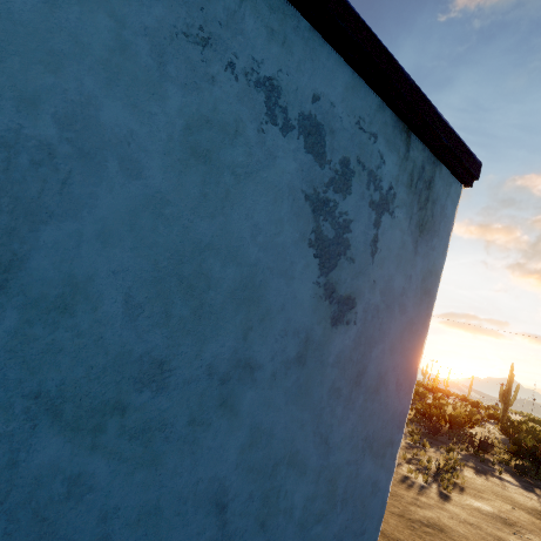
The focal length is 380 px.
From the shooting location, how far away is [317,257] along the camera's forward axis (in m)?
2.61

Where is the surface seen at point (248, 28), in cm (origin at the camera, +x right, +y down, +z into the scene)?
(-13, -135, 216)

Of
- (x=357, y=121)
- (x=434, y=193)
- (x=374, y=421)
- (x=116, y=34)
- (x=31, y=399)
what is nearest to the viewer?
(x=31, y=399)

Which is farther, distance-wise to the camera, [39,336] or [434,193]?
[434,193]

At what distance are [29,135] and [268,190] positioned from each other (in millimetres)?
1279

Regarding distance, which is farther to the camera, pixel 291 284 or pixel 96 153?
pixel 291 284

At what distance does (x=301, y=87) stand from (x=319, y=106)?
190 mm

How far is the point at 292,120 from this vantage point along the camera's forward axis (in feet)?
7.89

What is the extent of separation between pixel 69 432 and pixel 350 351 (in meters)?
1.98

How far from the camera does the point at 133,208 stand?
1.76 m

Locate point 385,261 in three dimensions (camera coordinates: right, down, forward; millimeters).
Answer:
(903, -68, 3117)

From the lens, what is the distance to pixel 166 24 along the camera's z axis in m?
1.84

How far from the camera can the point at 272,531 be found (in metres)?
2.46

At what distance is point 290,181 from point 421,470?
48.5ft

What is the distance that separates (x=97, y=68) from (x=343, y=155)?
1675 millimetres

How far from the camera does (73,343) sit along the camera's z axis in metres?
1.60

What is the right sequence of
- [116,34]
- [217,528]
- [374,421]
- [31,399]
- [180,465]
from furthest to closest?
[374,421]
[217,528]
[180,465]
[116,34]
[31,399]

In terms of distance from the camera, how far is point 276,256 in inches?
93.3

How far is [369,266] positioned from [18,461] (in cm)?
251

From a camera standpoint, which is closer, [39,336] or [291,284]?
[39,336]

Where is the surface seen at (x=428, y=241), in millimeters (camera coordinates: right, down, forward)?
(1391, -253, 3523)

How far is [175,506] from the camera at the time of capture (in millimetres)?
1976

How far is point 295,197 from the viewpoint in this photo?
2447 mm
